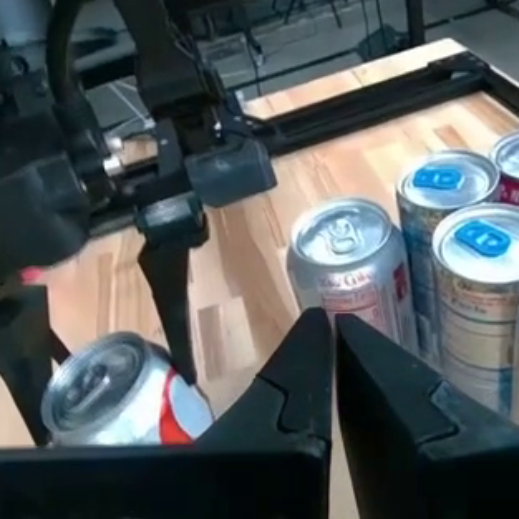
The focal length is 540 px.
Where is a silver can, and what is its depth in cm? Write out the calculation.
Pixel: (345, 261)
Opposite edges: (292, 285), (408, 272)
Size in the image = √((408 − 292)² + (285 − 272)²) = 117 px
True size ≈ 6.1 cm
Depth = focal length × true size ÷ size in the image = 540 × 6.1 ÷ 117 = 28.2 cm
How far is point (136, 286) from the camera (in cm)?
55.5
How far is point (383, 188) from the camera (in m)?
0.58
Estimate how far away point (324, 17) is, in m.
3.56
